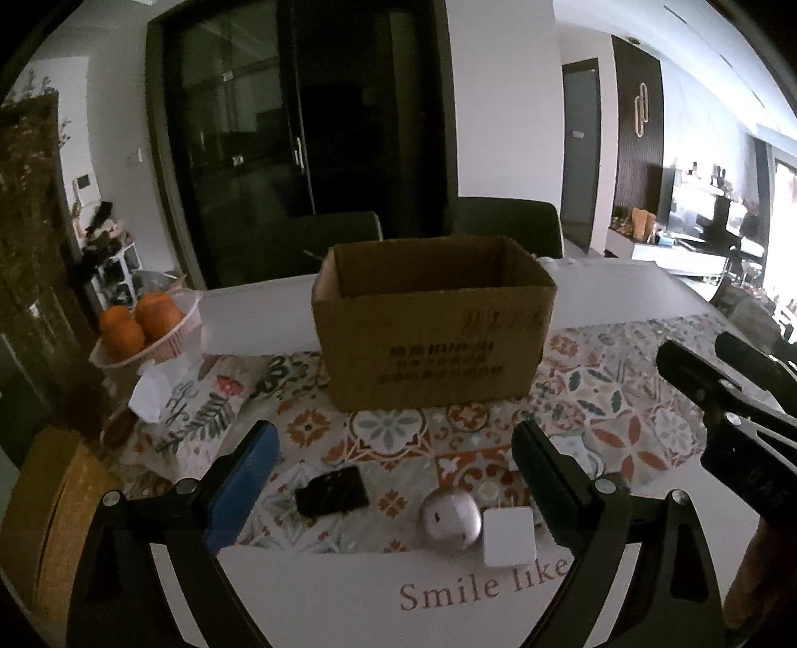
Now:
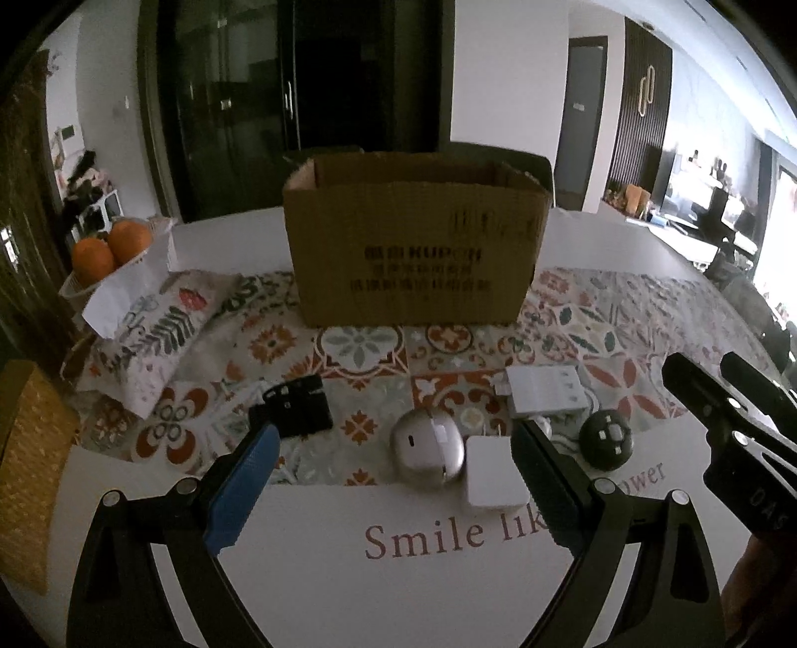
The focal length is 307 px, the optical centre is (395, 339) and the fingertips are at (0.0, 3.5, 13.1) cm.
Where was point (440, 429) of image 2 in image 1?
[461, 506]
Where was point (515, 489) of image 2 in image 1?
[524, 550]
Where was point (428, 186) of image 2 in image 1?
[443, 293]
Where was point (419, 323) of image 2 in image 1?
[441, 405]
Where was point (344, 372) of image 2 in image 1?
[376, 454]
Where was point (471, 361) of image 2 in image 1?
[488, 438]
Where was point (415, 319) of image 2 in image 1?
[437, 401]
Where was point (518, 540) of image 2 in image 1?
[528, 589]
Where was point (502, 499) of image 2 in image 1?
[514, 559]
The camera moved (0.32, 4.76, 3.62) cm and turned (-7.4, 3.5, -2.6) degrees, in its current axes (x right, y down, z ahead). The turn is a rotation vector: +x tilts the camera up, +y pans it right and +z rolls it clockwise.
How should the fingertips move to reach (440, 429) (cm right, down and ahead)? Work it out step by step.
In image 1: (461, 506)
Lens distortion: too large to triangulate
Depth: about 20.3 cm
Right of the camera: about 3.1 cm
Down from the camera: about 6.2 cm
From the fingertips = (right, down, depth) - fingertips = (3.1, 6.2, 20.3) - (0.0, 3.5, 13.1) = (3.1, 2.7, 7.2) cm
Would the fingertips close on that exact spot? no
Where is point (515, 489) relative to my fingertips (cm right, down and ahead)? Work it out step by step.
In image 1: (524, 550)
Lens distortion: too large to triangulate
Depth: about 17.6 cm
Right of the camera: about 8.0 cm
Down from the camera: about 10.0 cm
From the fingertips = (right, down, depth) - fingertips = (8.0, 10.0, 17.6) - (0.0, 3.5, 13.1) = (8.0, 6.5, 4.5) cm
Would the fingertips close on that exact spot? no
